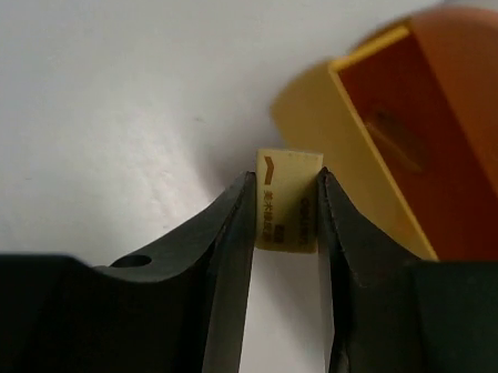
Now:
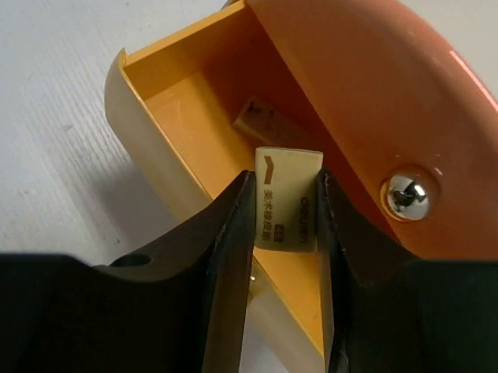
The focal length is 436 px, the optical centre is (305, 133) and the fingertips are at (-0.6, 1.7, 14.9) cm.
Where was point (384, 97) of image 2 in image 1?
out of view
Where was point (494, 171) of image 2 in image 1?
out of view
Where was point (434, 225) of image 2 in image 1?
out of view
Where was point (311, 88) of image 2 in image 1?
[457, 99]
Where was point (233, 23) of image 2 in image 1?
[391, 44]
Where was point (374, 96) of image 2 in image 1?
out of view
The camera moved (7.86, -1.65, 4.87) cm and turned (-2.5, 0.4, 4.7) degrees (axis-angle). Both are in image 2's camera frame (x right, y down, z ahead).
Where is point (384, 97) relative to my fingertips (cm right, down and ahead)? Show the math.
Same point in image 1: out of view, so can't triangulate
Depth ≈ 16.5 cm
Right of the camera = (x − centre x) × depth / focal length = (384 − 305) × 16.5 / 436 = 3.0 cm
Down from the camera = (y − centre y) × depth / focal length = (97 − 133) × 16.5 / 436 = -1.4 cm
From the fingertips = (right, down, depth) − fingertips = (3.0, -1.4, 16.5) − (-0.6, 1.7, 14.9) = (3.6, -3.1, 1.6) cm
Would the fingertips close on that exact spot? no
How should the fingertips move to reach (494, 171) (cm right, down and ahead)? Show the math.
Same point in image 1: out of view, so can't triangulate
Depth ≈ 14.6 cm
Right of the camera = (x − centre x) × depth / focal length = (494 − 305) × 14.6 / 436 = 6.3 cm
Down from the camera = (y − centre y) × depth / focal length = (171 − 133) × 14.6 / 436 = 1.3 cm
From the fingertips = (right, down, depth) − fingertips = (6.3, 1.3, 14.6) − (-0.6, 1.7, 14.9) = (6.9, -0.4, -0.3) cm
Would the fingertips close on that exact spot? no
